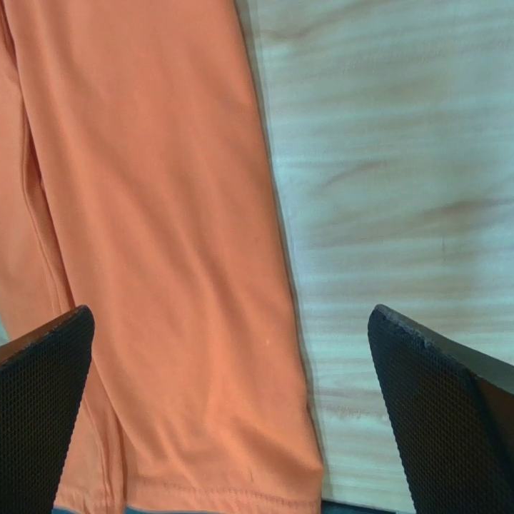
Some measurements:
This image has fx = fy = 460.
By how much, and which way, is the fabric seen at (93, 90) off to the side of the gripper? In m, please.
left by 0.075 m
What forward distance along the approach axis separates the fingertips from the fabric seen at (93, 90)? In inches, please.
approximately 5.5 in
